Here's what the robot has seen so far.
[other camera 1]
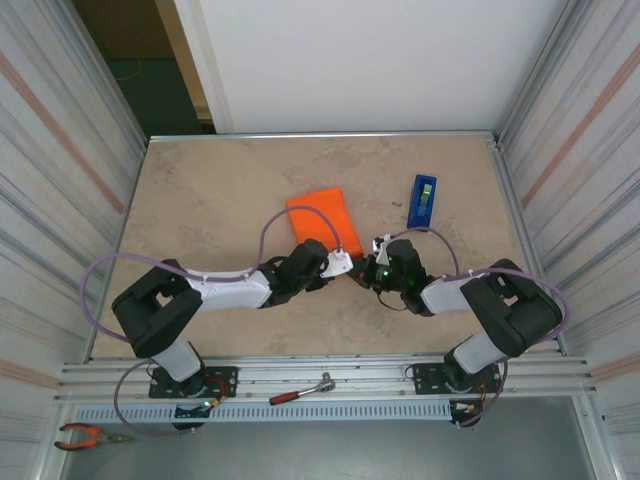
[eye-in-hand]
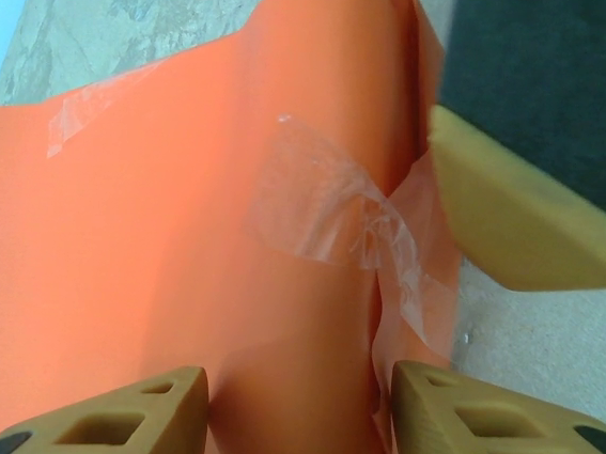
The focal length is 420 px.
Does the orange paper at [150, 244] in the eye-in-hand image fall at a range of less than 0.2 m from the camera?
yep
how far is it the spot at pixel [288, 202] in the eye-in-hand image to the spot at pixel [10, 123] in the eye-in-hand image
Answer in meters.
0.152 m
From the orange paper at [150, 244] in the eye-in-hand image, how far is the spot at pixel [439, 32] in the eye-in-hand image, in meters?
0.131 m
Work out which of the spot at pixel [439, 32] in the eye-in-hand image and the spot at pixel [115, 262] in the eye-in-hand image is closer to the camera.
the spot at pixel [115, 262] in the eye-in-hand image
